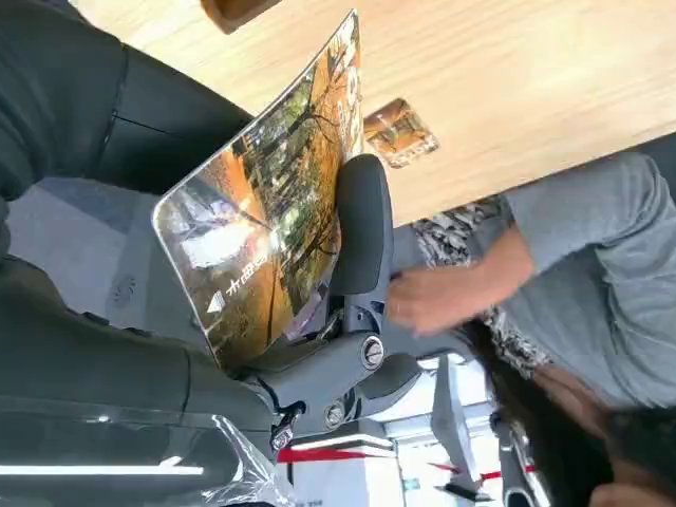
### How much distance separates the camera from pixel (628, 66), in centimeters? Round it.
approx. 41 cm

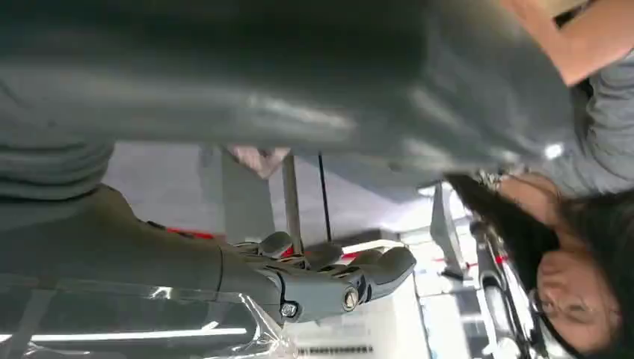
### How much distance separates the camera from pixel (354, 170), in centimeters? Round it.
approx. 260 cm

